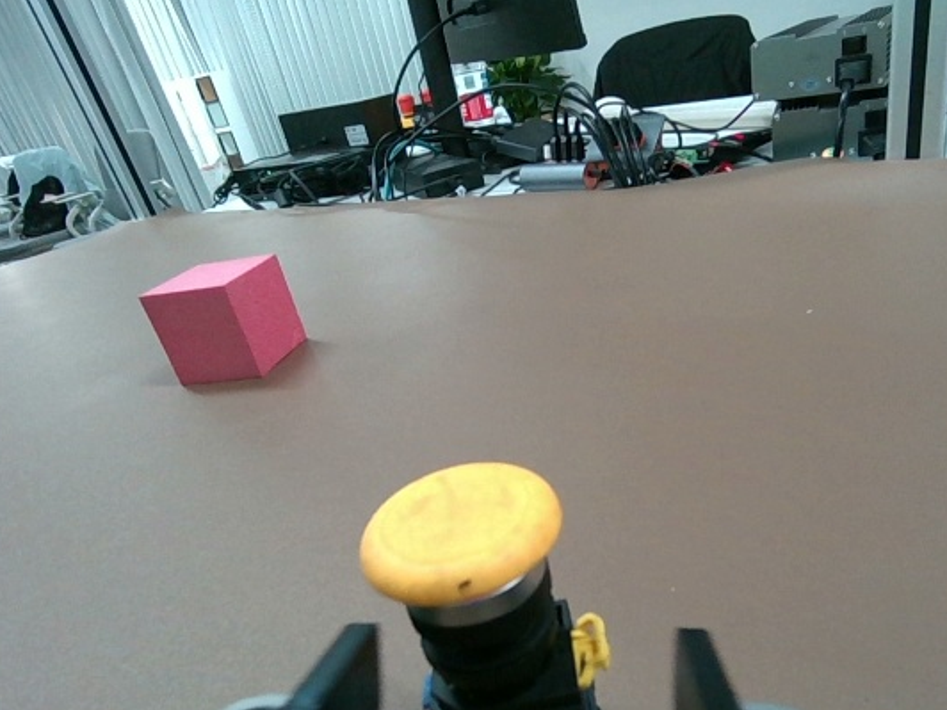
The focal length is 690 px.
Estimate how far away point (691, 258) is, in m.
0.47
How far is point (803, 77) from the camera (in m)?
0.64
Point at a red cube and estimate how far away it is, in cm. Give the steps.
Position in the image: (226, 319)
Edge pixels: (165, 346), (290, 296)
Apparent size = sqrt((290 - 165)**2 + (346 - 296)**2) = 135 px
Actual size ~ 7.9 cm
Distance from the camera = focal length * actual size / apparent size = 690 * 7.9 / 135 = 40.4 cm
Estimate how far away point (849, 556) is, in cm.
20.5
